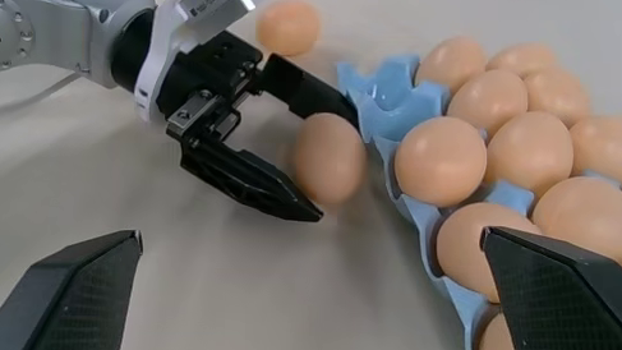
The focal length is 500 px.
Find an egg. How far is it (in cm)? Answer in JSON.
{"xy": [439, 162], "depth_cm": 22.0}
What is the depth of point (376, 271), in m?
0.243
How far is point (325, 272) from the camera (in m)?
0.241
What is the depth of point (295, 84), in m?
0.287
